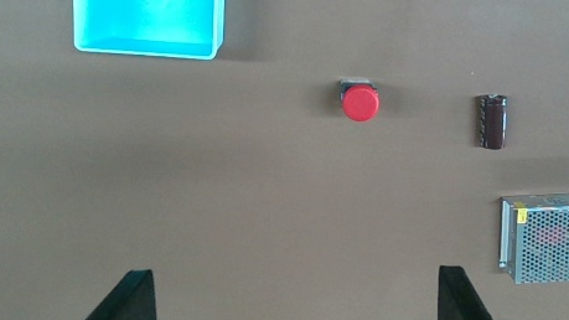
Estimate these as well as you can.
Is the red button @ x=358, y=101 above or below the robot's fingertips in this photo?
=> Above.
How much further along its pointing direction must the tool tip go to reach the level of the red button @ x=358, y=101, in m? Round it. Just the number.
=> 0.34
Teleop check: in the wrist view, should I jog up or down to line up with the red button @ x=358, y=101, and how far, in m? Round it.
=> up: 0.03
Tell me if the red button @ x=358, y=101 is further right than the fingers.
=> Yep.
